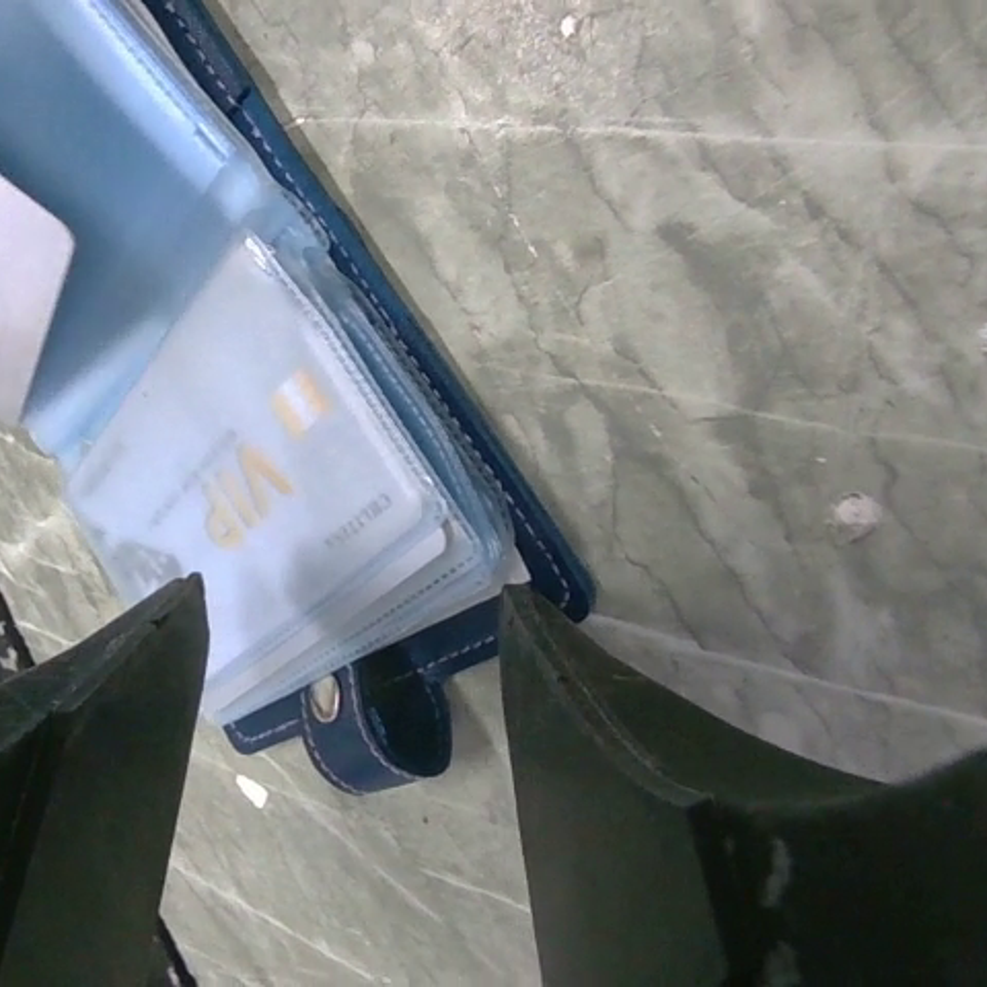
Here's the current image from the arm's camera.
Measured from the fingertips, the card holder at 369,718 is 1.1 in away.
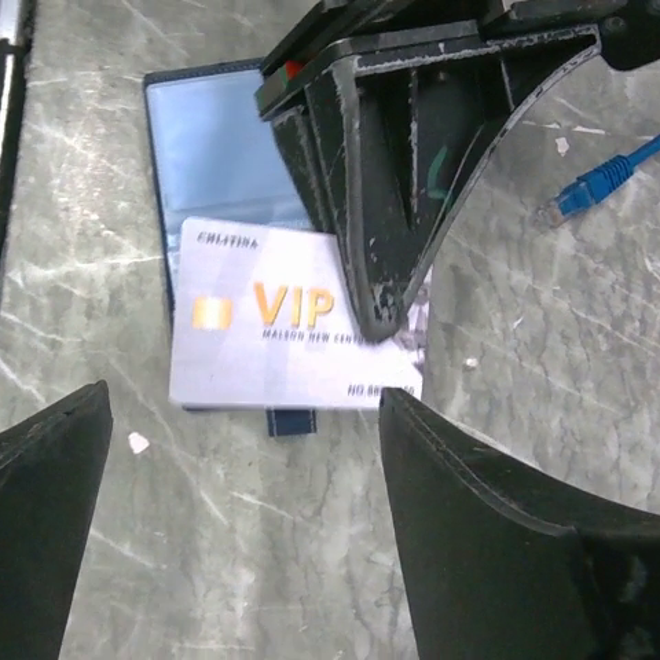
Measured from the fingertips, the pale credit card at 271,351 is 1.4 in away.
